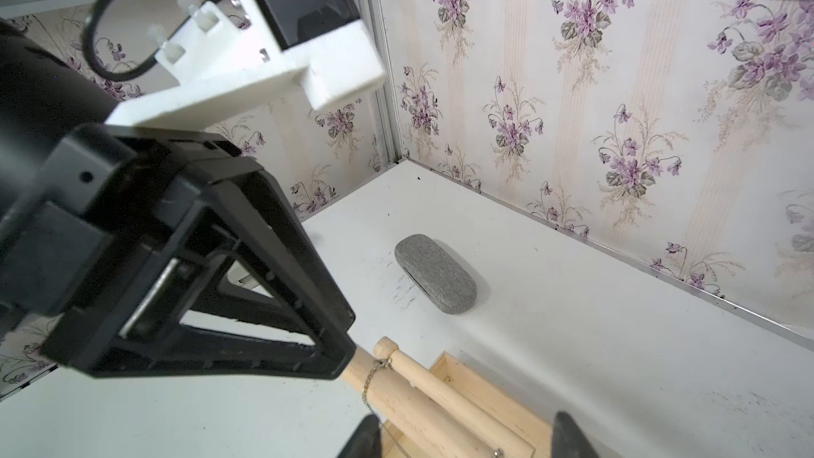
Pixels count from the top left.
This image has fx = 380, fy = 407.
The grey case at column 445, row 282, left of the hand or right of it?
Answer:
Left
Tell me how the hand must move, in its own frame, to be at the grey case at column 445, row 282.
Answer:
Left: 0.021 m / down: 0.230 m / forward: 0.377 m
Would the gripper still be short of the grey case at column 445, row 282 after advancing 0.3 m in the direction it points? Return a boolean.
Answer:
True
